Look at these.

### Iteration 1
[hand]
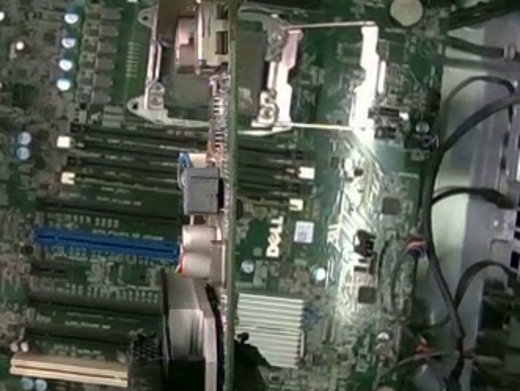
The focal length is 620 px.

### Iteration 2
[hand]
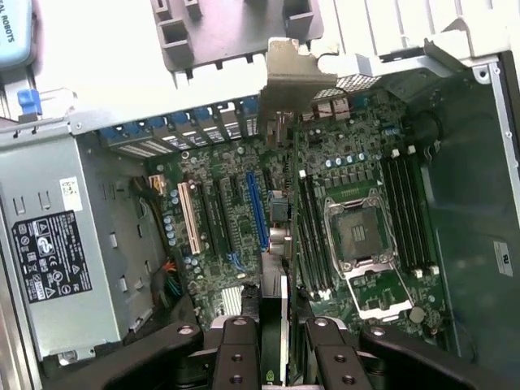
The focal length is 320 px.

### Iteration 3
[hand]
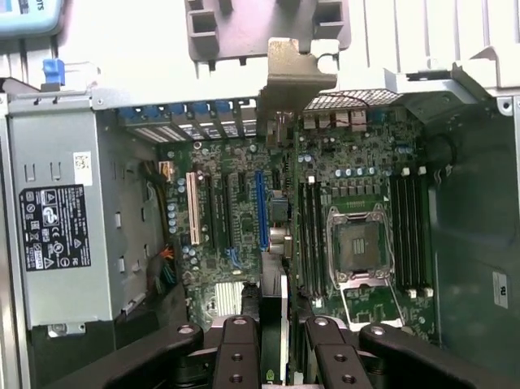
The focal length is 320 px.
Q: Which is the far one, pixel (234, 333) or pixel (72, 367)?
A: Pixel (72, 367), it's more distant.
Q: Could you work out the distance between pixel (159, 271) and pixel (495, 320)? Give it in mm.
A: roughly 325 mm
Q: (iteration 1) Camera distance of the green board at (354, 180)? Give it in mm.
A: Its depth is about 402 mm.
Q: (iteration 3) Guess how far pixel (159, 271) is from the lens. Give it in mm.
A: That's 327 mm.
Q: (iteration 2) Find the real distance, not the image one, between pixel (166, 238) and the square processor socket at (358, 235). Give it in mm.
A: Just about 232 mm.
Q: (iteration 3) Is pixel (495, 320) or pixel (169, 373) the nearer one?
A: Pixel (169, 373) is closest.
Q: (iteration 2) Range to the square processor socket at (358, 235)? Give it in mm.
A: 391 mm or so.
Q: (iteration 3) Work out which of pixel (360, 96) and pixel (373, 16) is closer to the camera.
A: It looks like pixel (360, 96) is nearer.
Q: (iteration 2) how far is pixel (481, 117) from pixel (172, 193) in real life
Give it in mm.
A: approx 320 mm
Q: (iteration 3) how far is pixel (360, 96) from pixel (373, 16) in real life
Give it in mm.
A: My estimate is 194 mm.
